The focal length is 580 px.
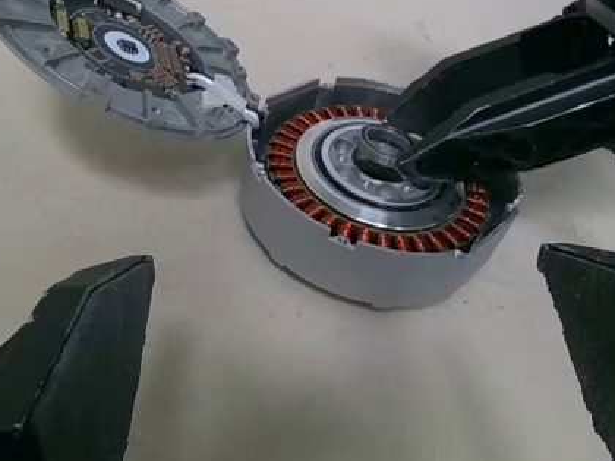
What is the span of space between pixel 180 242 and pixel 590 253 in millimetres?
118

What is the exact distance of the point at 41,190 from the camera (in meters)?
0.17

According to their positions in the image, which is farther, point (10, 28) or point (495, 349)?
point (495, 349)

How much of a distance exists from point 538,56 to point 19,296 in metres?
0.17

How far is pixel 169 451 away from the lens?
13.4 centimetres

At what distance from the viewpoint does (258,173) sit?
0.544 feet

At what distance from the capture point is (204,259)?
173 mm

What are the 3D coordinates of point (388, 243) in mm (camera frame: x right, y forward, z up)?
(23, 165, -4)

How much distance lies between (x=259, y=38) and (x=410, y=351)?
167mm

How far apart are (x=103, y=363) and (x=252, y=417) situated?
0.242ft

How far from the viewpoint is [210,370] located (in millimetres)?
150

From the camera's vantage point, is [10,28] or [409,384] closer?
[10,28]

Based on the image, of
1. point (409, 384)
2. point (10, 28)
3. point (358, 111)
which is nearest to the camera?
point (10, 28)

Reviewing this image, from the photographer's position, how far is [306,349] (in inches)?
6.36

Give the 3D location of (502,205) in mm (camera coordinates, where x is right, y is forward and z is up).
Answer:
(61, 183, 8)

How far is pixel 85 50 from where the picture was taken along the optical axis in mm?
157

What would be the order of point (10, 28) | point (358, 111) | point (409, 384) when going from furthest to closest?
1. point (358, 111)
2. point (409, 384)
3. point (10, 28)

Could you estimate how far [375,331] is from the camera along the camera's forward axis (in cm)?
17.2

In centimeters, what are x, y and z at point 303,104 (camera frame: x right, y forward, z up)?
(-0.1, 20.0, 4.4)

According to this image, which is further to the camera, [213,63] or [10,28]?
[213,63]

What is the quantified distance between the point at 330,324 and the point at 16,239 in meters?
0.09

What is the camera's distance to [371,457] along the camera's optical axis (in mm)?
146

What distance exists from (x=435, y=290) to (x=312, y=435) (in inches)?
2.24
